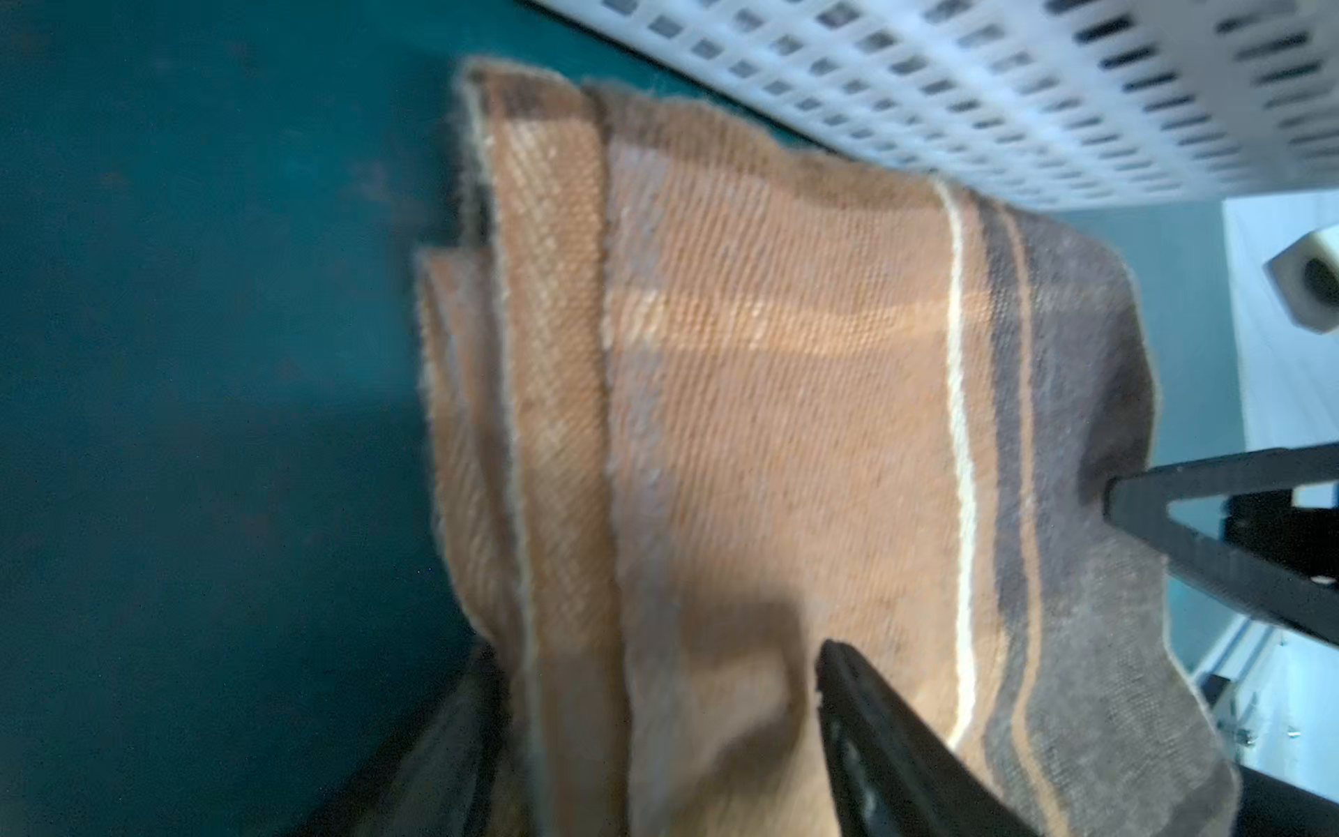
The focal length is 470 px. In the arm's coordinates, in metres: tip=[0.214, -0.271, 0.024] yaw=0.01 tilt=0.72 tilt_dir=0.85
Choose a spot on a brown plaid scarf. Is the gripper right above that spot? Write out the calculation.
Brown plaid scarf: at (788, 381)
Spot straight below the gripper: (666, 674)
Error right in the image ≈ 0.023 m
Error up in the image ≈ 0.056 m
Image right, in the arm's axes = (cos(yaw), sin(yaw)) = (cos(0.01), sin(0.01)) = (1.000, 0.010)
Image up, in the arm's axes = (-sin(yaw), cos(yaw)) = (-0.010, 1.000)
Move = error right × image right + error up × image up = 0.023 × (1.000, 0.010) + 0.056 × (-0.010, 1.000) = (0.022, 0.056) m
Goal = tip + move = (0.214, -0.271) + (0.022, 0.056) = (0.236, -0.215) m
Distance to move = √(0.022² + 0.056²) = 0.060 m
Lined up (within 0.02 m)? 0.060 ≥ 0.02, so no
